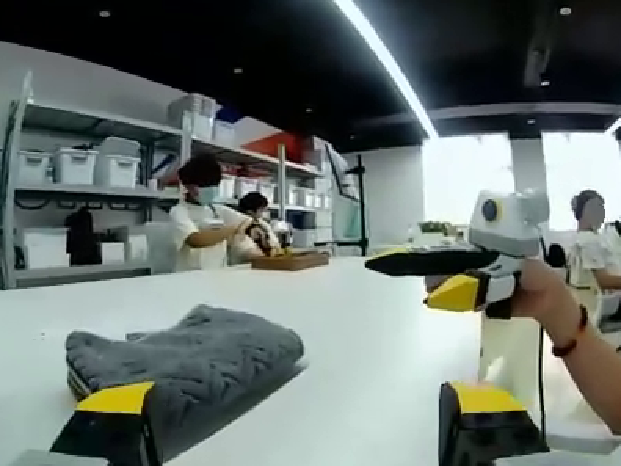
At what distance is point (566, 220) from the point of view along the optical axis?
4.358 m

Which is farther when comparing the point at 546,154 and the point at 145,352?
the point at 546,154

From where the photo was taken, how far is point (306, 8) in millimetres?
2437

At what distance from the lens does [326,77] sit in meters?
3.769

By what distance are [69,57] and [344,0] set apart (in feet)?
7.984

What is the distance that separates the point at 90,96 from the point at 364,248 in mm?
2741

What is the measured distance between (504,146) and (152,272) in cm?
554.1

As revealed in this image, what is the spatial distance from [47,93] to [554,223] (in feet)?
22.559

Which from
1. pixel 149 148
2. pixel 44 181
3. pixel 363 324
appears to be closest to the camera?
pixel 363 324

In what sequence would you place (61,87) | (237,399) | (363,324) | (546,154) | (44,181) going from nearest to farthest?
(237,399)
(363,324)
(44,181)
(61,87)
(546,154)

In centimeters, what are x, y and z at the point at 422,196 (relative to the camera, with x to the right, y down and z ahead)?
(191.7, -62.0, 543.1)

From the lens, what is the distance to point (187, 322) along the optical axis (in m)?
0.395

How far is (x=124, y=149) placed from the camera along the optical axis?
214.8 centimetres

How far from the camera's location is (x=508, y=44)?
279.7 cm

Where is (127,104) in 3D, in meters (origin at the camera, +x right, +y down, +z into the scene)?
(-1.757, -1.264, 2.696)

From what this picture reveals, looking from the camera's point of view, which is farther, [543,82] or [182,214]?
[543,82]

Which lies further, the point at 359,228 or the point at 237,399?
the point at 359,228

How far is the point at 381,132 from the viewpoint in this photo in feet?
18.123

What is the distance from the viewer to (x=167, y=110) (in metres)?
2.986

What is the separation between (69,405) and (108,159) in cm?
226.1

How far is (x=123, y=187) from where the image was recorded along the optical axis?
212.7cm

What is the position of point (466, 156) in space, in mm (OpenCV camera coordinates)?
(2691, -1327, 5165)

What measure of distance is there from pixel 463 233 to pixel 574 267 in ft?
7.368
